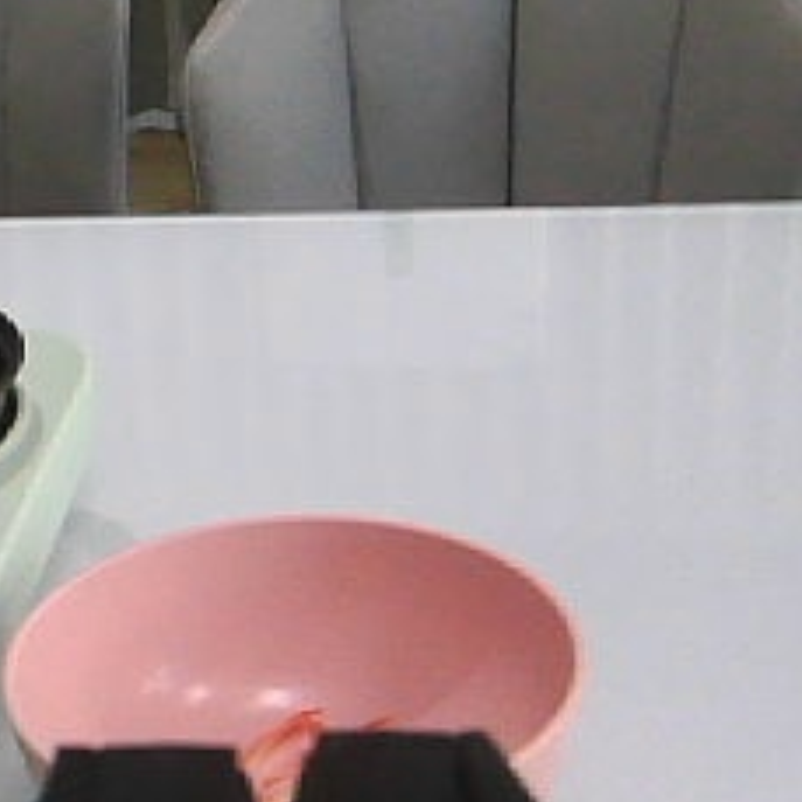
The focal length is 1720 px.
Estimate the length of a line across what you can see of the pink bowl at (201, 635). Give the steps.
Real size ≈ 12.9 cm
Edges: (20, 636), (580, 659)
Size in the image = √((580 - 20)² + (659 - 636)²) = 560 px
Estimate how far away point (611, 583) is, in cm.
53.8
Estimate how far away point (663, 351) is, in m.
0.71
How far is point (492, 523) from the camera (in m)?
0.58
